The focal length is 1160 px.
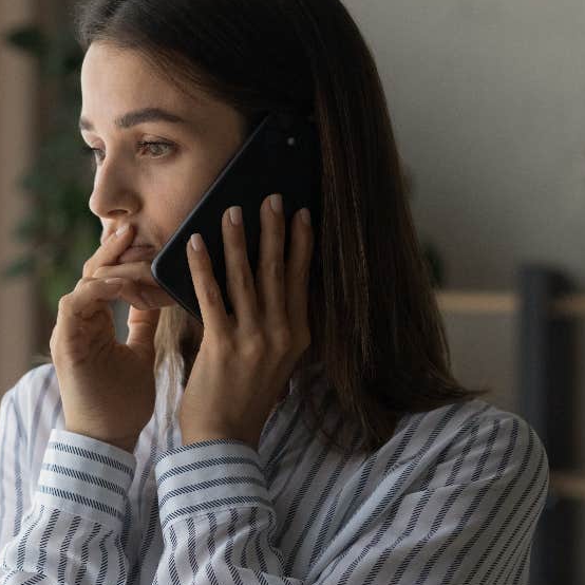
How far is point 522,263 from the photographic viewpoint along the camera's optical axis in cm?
275

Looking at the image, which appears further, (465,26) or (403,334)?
(465,26)

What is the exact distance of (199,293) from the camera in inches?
39.8

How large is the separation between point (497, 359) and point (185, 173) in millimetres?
2058

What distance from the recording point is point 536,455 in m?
1.03

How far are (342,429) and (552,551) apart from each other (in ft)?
6.16

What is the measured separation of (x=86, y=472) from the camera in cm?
100

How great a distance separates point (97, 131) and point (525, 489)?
487mm

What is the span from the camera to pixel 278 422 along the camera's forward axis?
1.11m

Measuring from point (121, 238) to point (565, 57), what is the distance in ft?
6.97

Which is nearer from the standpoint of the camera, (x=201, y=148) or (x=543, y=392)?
(x=201, y=148)

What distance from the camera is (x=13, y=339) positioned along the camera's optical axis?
114 inches

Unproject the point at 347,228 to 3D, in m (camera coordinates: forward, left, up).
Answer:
(1.07, -0.05, 0.06)

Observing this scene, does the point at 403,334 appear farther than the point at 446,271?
No

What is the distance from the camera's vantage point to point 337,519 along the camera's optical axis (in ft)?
3.30

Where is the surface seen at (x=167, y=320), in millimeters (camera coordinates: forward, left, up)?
(1195, 129, -29)

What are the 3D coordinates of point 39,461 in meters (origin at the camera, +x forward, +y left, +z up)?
(1.11, 0.24, -0.16)

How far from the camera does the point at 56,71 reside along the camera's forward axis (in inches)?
108

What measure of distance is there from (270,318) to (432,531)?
9.1 inches

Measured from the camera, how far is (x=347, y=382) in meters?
1.07

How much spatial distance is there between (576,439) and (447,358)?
1.89m
